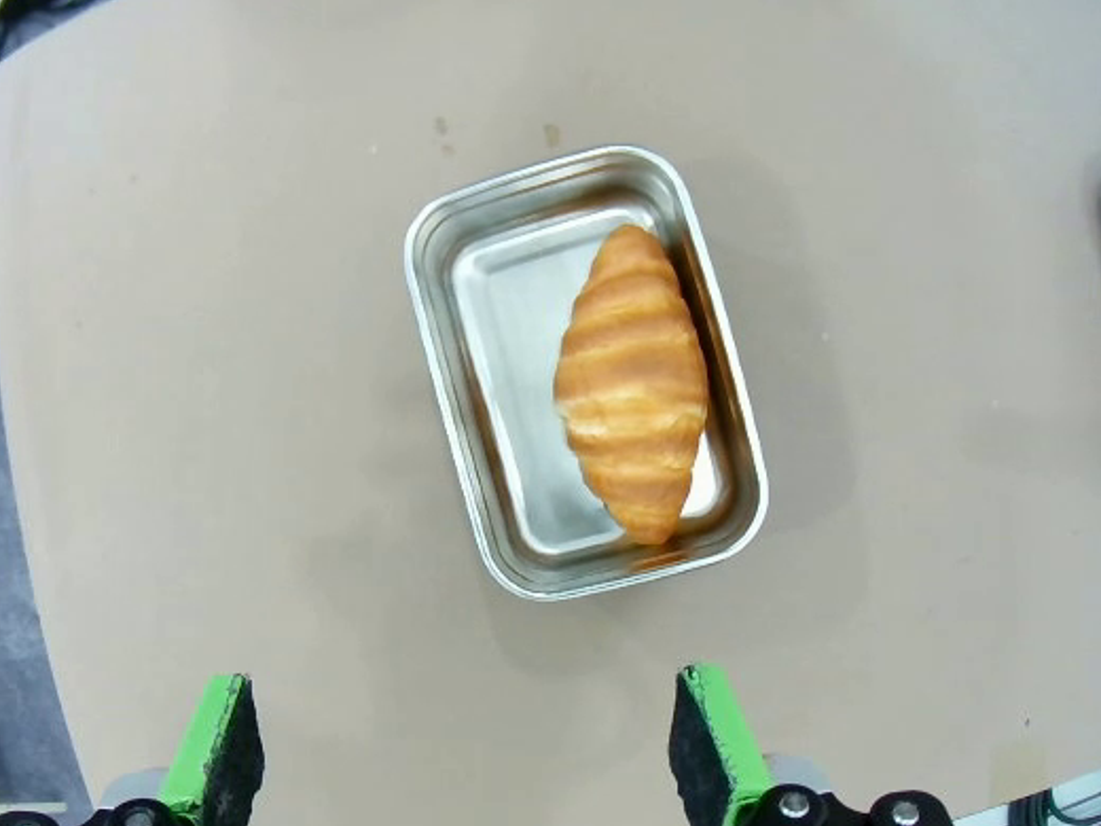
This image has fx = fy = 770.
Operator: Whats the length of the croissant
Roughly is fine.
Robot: Roughly 146 millimetres.
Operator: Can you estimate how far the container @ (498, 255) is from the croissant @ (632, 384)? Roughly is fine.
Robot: About 102 millimetres.
